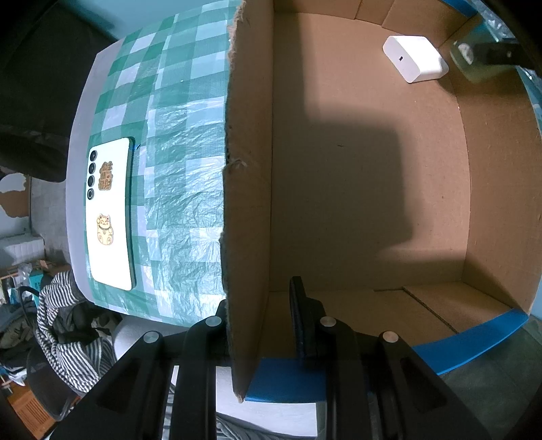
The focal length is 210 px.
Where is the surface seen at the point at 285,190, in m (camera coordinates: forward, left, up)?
(0.160, -0.013, 0.029)

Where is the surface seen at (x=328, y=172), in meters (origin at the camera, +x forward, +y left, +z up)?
(0.156, -0.047, 0.043)

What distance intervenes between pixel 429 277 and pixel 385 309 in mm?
81

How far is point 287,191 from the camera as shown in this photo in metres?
0.160

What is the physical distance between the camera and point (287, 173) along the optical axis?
158 mm

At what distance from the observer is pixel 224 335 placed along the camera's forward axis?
0.075 metres

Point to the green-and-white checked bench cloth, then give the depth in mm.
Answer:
[169,142], 165 mm

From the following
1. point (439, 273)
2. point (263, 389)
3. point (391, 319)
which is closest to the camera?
point (263, 389)

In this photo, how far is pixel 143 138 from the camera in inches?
6.53

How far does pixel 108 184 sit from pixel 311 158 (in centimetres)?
20.3

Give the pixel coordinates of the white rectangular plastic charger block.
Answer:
(415, 63)

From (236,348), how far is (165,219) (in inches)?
5.73

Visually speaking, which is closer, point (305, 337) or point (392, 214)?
point (305, 337)

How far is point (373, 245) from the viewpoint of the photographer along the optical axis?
0.159m

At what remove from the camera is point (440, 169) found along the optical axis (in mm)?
145

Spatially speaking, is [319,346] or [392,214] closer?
[319,346]

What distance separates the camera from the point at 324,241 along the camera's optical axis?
0.161 meters

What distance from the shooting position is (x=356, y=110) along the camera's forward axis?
0.147 meters

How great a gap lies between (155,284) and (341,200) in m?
0.190
